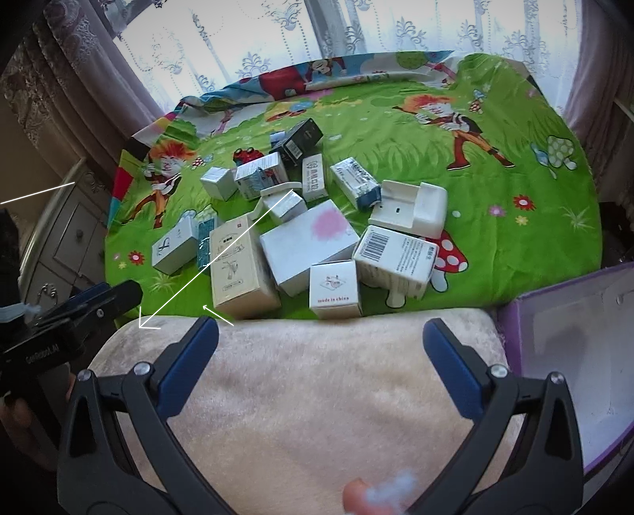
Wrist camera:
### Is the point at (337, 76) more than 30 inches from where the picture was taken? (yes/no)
No

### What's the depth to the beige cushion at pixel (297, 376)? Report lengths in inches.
5.4 inches

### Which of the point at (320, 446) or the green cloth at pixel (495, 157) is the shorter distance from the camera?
The point at (320, 446)

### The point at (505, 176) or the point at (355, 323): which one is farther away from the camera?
The point at (505, 176)

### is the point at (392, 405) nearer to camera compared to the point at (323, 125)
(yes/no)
Yes

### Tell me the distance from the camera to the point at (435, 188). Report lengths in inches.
9.6 inches

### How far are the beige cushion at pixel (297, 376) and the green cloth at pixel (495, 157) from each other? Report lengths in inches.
14.6 inches

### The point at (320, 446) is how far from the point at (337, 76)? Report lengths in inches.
27.0 inches

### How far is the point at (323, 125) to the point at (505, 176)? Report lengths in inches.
12.6 inches

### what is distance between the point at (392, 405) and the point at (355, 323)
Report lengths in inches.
3.3 inches

